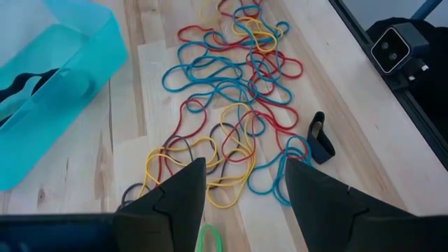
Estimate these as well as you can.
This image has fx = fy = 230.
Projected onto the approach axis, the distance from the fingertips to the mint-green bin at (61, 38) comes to 0.29 metres.
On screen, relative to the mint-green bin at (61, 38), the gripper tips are lower.
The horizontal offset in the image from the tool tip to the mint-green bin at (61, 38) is 0.27 metres to the left.
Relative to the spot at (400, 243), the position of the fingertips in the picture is higher.
